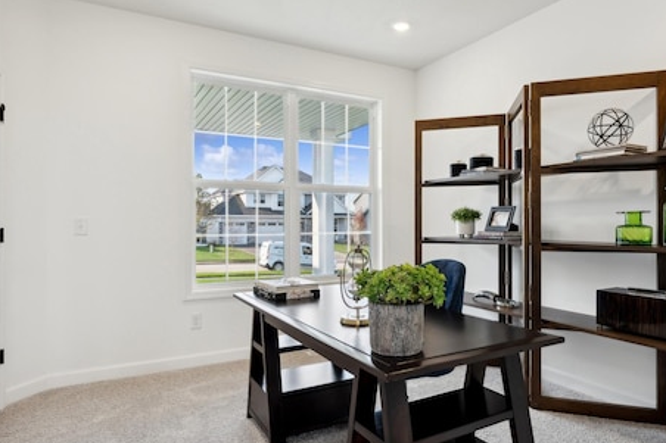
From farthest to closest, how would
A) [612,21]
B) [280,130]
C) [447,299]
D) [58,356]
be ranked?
[280,130] > [58,356] > [612,21] > [447,299]

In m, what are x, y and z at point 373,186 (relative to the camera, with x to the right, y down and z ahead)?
(0.42, -0.36, 4.70)

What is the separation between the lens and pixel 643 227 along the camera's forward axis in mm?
2445

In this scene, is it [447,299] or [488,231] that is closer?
[447,299]

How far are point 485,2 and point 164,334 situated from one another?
3.45 metres

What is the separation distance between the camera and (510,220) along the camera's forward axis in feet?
10.9

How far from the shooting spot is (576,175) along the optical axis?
306 cm

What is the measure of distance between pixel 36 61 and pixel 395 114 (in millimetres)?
2950

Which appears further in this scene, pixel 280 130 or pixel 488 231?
pixel 280 130

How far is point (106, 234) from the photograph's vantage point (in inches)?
141

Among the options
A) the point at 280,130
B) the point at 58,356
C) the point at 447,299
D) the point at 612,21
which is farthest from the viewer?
the point at 280,130

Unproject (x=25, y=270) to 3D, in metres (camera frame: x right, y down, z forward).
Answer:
(-2.02, 0.32, 3.30)

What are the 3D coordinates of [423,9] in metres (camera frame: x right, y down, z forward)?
(0.68, -1.57, 3.42)

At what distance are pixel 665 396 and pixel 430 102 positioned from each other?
124 inches

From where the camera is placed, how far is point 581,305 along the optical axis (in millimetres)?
3030

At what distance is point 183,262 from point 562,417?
289cm

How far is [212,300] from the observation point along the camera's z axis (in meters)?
3.92

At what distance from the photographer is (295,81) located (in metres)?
4.23

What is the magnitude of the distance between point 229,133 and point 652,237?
10.6 ft

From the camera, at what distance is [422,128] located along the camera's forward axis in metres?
3.76

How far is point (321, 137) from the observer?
4.49m

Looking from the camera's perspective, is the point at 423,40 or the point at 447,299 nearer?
the point at 447,299

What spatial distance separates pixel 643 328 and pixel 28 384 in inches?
148
